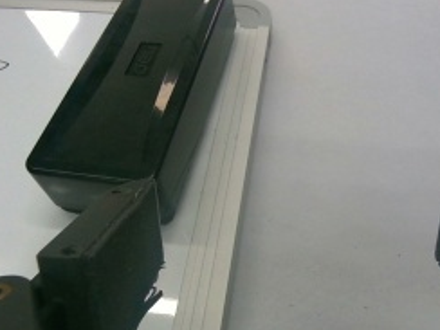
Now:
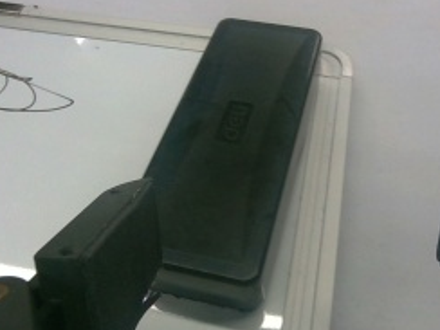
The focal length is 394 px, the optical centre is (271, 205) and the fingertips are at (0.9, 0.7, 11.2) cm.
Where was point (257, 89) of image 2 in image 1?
[166, 30]
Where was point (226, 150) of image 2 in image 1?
[134, 82]
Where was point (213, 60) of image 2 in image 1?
[127, 9]
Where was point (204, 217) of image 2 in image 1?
[110, 135]
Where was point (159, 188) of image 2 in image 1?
[71, 117]
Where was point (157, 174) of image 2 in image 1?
[69, 105]
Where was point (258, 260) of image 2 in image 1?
[156, 164]
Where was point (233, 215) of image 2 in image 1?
[136, 132]
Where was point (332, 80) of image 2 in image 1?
[249, 29]
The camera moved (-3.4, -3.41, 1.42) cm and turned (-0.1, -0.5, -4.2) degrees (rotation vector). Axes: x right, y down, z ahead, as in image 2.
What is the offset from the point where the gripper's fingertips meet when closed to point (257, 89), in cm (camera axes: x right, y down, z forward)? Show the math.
Match in image 1: (166, 30)
Lens distortion: small
Without the rotation = (166, 30) rotated by (0.1, 0.5, 4.2) degrees = (183, 22)
Parallax in x = 183 - 257 = -74 px
Pixels from centre = 183 - 271 = -88 px
Depth = (focal length · move right - pixels from centre · move ahead) / parallax = (394 · (-3.4) - (-88) · 1.42) / (-74) = (-1339.6 - (-124.96)) / (-74) = -1214.64 / (-74) = 16.4 cm
Right of the camera = (x - centre x) · depth / focal length = (257 - 271) · 16.4 / 394 = -0.6 cm
Down from the camera = (y - centre y) · depth / focal length = (89 - 205) · 16.4 / 394 = -4.8 cm
Offset = (right, down, depth) - fingertips = (-0.6, -4.8, 16.4) - (0.9, 0.7, 11.2) = (-1.5, -5.5, 5.2) cm
Between the fingers? no
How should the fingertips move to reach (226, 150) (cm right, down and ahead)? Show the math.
Match in image 1: (134, 82)
Lens distortion: small
Without the rotation = (134, 82) rotated by (0.1, 0.5, 4.2) degrees = (147, 72)
Parallax in x = 147 - 226 = -79 px
Pixels from centre = 147 - 271 = -124 px
Depth = (focal length · move right - pixels from centre · move ahead) / parallax = (394 · (-3.4) - (-124) · 1.42) / (-79) = (-1339.6 - (-176.08)) / (-79) = -1163.52 / (-79) = 14.7 cm
Right of the camera = (x - centre x) · depth / focal length = (226 - 271) · 14.7 / 394 = -1.7 cm
Down from the camera = (y - centre y) · depth / focal length = (150 - 205) · 14.7 / 394 = -2.1 cm
Offset = (right, down, depth) - fingertips = (-1.7, -2.1, 14.7) - (0.9, 0.7, 11.2) = (-2.6, -2.8, 3.5) cm
Between the fingers? no
